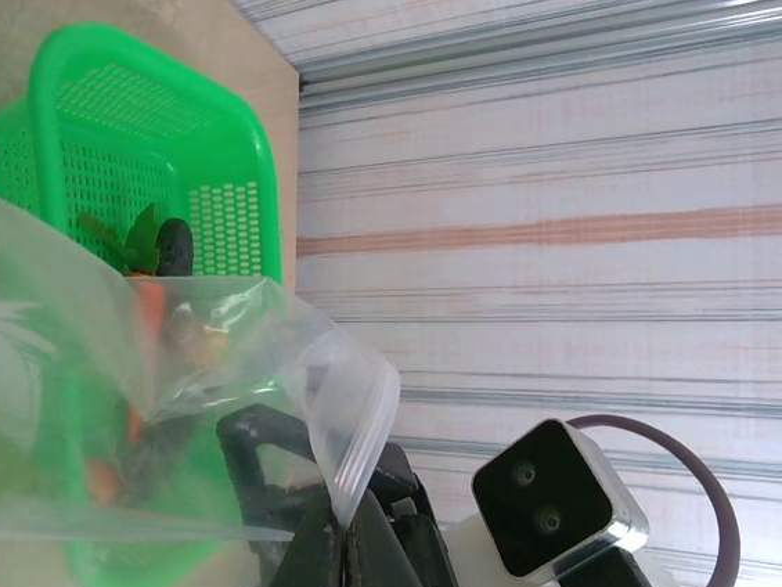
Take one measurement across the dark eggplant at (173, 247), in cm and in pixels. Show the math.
True span ≈ 3.2 cm
Opposite edges: (157, 247), (193, 247)
Span in the image = 193 - 157 = 36 px
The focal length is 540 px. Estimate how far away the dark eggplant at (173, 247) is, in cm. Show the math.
Depth = focal length * true span / span in the image = 540 * 3.2 / 36 = 48.0 cm
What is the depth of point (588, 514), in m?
0.157
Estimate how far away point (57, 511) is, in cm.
31.5
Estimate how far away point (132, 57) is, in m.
0.354
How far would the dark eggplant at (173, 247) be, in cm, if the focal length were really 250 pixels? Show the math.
Depth = focal length * true span / span in the image = 250 * 3.2 / 36 = 22.2 cm
